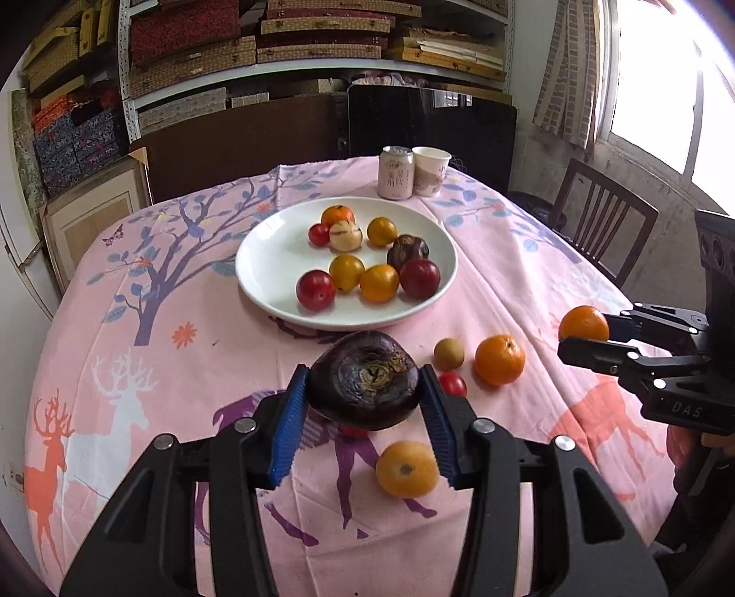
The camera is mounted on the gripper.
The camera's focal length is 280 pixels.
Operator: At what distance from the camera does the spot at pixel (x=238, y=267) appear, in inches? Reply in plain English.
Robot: Measured from the camera, the spot at pixel (x=238, y=267) is 11.1 inches away.
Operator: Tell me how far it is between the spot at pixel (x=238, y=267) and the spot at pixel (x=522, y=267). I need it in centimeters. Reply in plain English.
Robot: The actual distance between the spot at pixel (x=238, y=267) and the spot at pixel (x=522, y=267) is close to 36.0 centimeters.
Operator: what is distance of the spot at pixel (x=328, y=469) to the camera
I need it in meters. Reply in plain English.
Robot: The camera is separated from the spot at pixel (x=328, y=469) by 0.181 meters.
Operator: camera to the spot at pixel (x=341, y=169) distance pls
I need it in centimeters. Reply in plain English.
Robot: The camera is separated from the spot at pixel (x=341, y=169) by 58.5 centimeters.
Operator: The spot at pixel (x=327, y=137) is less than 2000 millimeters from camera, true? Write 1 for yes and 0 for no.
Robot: 1
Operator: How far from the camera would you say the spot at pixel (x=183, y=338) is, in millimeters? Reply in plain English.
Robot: Measured from the camera, the spot at pixel (x=183, y=338) is 253 millimeters away.
